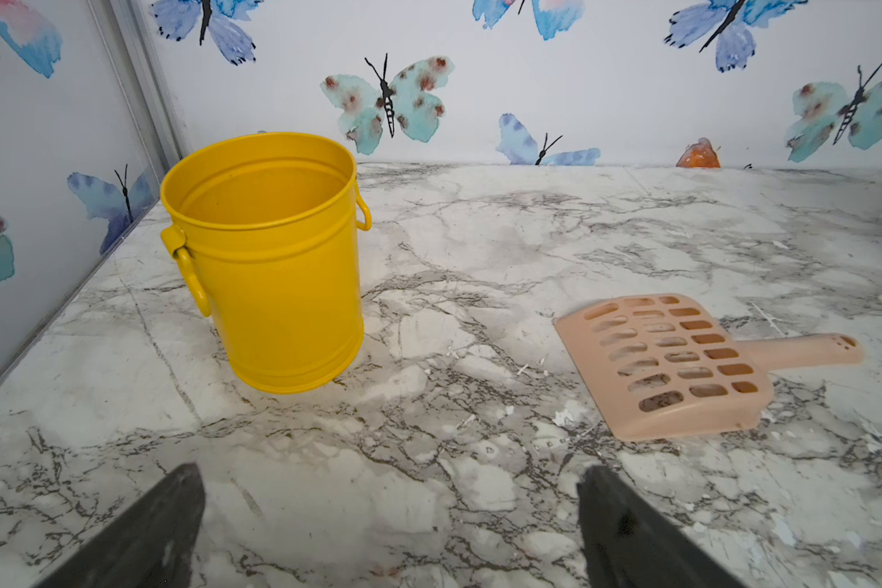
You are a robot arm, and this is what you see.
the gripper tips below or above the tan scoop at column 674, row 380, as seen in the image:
Below.
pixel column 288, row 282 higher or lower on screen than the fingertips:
Higher.
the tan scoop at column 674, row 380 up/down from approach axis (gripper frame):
Down by 6.5 cm.
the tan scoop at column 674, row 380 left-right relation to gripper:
Right.
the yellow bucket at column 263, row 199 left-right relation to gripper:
Left.
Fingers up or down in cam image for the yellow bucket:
Up.
